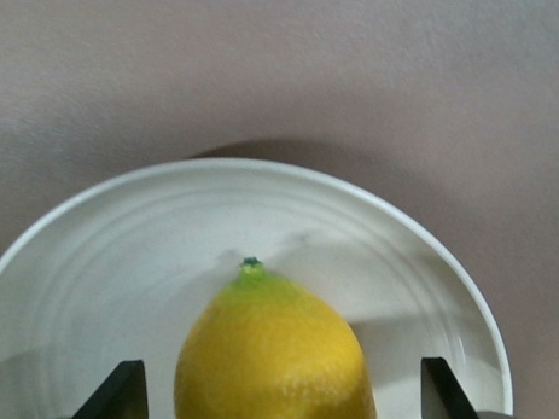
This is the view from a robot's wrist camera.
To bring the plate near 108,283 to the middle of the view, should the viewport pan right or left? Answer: Left
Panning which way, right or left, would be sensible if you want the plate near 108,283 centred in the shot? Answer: Left
